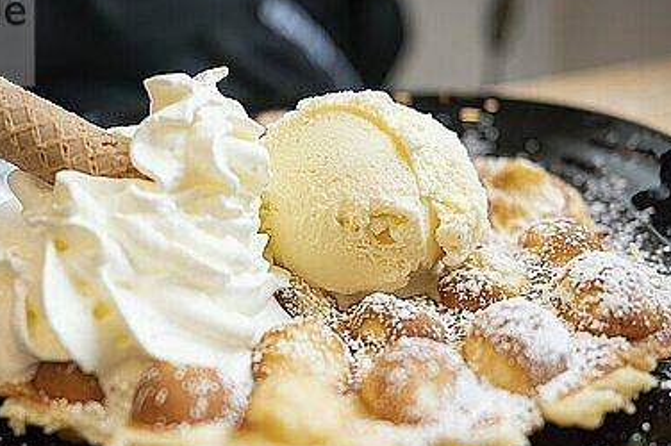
sensor-to-rolled wafer cone near x=16, y=123 distance:
49.8 centimetres
the bubble waffle near x=384, y=363 distance to camera:
45.9 centimetres
point-to-point distance the bubble waffle near x=384, y=363–the rolled wafer cone near x=16, y=123:
11.6 centimetres
